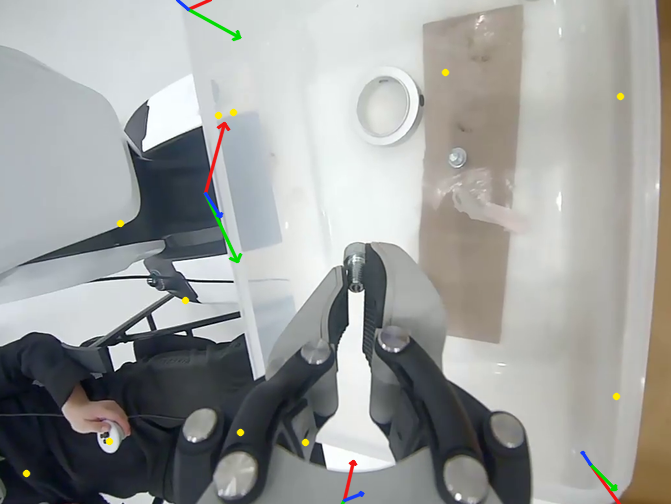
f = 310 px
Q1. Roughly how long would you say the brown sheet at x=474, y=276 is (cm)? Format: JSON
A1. {"result_cm": 21.7}

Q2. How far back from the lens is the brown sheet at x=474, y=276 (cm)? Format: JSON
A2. {"result_cm": 22.5}

